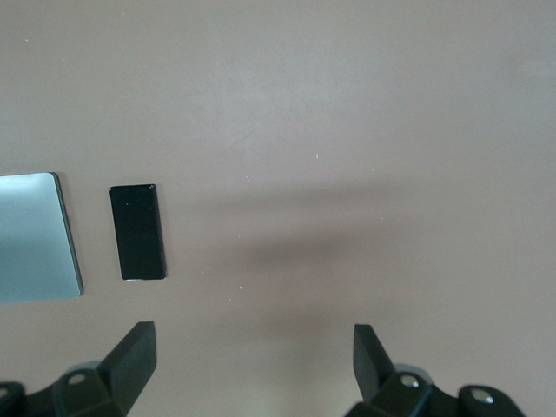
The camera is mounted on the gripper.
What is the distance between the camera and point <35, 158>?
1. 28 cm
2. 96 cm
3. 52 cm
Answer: 3
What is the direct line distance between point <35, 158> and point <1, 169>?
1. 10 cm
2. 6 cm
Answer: 2
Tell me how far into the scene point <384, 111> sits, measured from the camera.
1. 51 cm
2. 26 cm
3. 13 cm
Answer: 1
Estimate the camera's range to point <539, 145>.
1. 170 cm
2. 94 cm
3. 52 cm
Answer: 3
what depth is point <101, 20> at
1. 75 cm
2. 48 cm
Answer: 2
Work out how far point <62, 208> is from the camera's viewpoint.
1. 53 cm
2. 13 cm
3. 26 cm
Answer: 1
